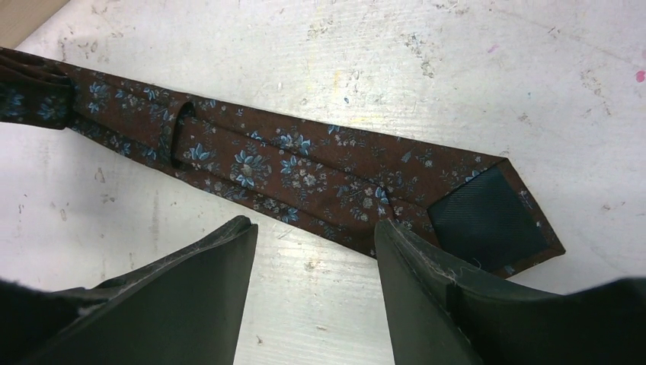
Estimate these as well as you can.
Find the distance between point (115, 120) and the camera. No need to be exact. Roughly 26 cm from the viewpoint.
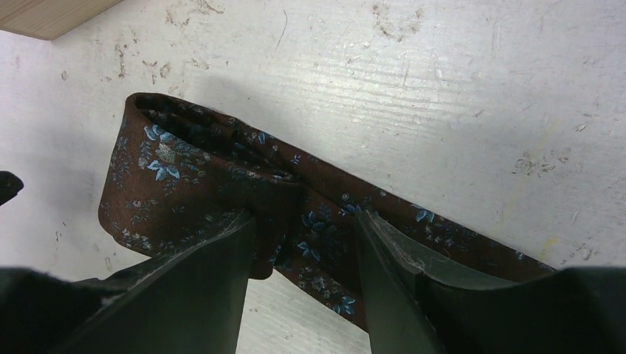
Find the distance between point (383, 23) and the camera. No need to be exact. Roughly 15 cm from the viewpoint.
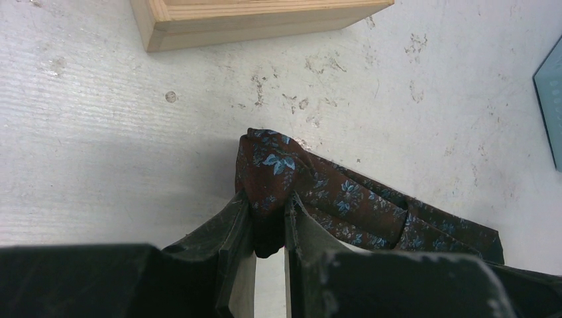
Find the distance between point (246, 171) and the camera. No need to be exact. Roughly 13 cm from the viewpoint.
